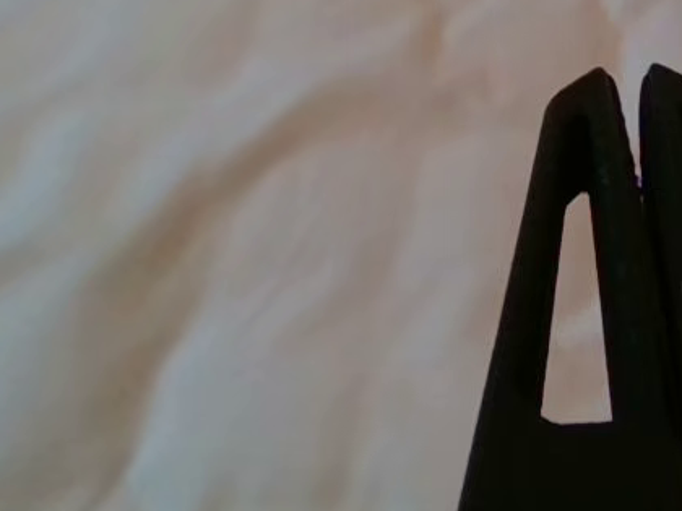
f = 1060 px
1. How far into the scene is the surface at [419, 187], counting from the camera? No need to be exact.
Maybe 34 cm.
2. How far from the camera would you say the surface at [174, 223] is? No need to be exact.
The depth is 34 cm.
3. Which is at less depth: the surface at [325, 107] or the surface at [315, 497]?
The surface at [315, 497] is closest.
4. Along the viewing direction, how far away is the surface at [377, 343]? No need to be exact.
31 cm or so.
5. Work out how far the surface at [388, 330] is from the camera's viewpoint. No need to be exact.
Looks like 31 cm.
